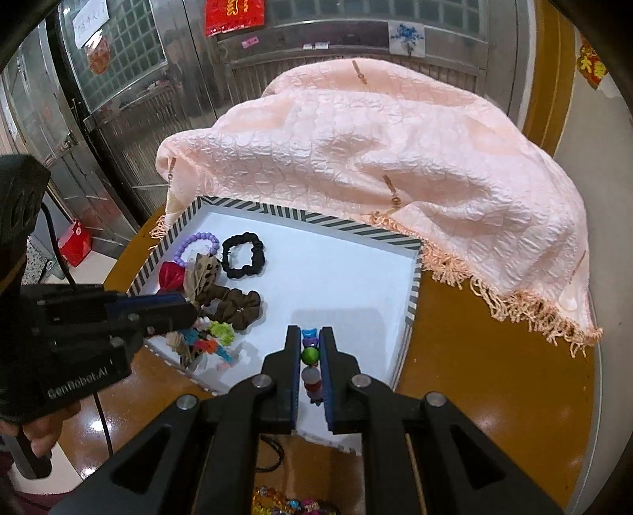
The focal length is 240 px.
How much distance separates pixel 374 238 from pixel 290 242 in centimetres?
10.6

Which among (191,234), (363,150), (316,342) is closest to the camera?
(316,342)

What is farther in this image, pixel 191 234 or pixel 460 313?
pixel 191 234

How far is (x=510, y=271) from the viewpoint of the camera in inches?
8.46

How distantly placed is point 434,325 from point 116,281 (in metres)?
0.485

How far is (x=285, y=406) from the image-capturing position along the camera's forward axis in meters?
0.071

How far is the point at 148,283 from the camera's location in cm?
28.9

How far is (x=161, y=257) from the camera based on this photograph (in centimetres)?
30.5

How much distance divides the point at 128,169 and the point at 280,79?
967 mm

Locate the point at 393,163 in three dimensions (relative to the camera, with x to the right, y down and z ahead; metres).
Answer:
(0.109, -0.133, 0.268)

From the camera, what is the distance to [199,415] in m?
0.062

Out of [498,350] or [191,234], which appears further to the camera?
[191,234]

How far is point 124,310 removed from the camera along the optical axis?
0.378 feet

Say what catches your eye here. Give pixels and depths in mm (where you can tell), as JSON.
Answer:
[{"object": "pink fringed cloth", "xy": [376, 159], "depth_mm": 283}, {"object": "multicoloured bead bracelet", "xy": [311, 357]}]

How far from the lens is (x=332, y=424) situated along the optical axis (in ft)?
0.221

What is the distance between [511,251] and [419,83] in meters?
0.327

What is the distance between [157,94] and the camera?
1.750 feet

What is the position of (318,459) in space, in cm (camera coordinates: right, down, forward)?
(1.2, 17.3, 17.3)
